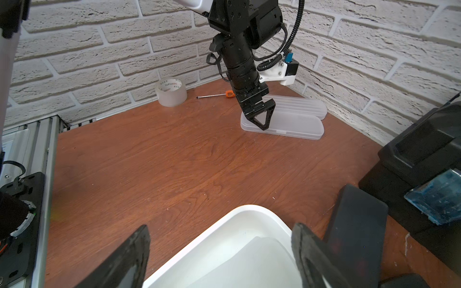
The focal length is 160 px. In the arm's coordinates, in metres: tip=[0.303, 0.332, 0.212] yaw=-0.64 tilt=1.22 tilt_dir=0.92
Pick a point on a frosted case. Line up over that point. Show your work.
Frosted case: at (249, 264)
Going straight down, the gripper lands at: (221, 273)
Gap right in the image ≈ 0.040 m
Gap up in the image ≈ 0.010 m
Image right, in the arm's axes = (cos(yaw), sin(yaw)) = (cos(-0.64), sin(-0.64)) = (0.802, -0.597)
Image up, in the arm's axes = (-sin(yaw), cos(yaw)) = (0.597, 0.802)
Move = gap right * image right + gap up * image up = 0.040 * (0.802, -0.597) + 0.010 * (0.597, 0.802) = (0.038, -0.016) m
New position = tip + move = (0.303, 0.332) + (0.038, -0.016) = (0.341, 0.316) m
Distance to move = sqrt(0.038^2 + (-0.016)^2) = 0.041 m
Lined up already (within 0.02 m)? 0.041 >= 0.02, so no
